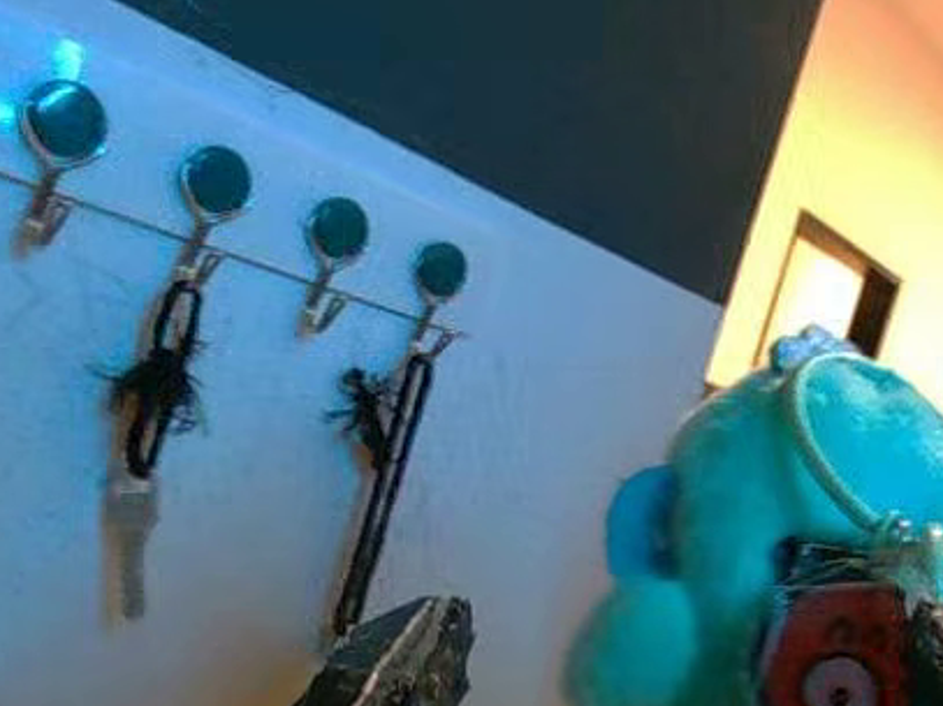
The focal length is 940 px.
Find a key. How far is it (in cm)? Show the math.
Pixel: (128, 496)
Edges: (132, 475), (132, 619)
Size in pixels = 619 - 475 = 144 px
Real size ~ 4.3 cm
Distance = focal length * real size / size in pixels = 940 * 4.3 / 144 = 28.1 cm
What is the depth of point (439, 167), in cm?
32.2
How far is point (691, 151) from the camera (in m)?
0.409
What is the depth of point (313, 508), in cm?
31.2
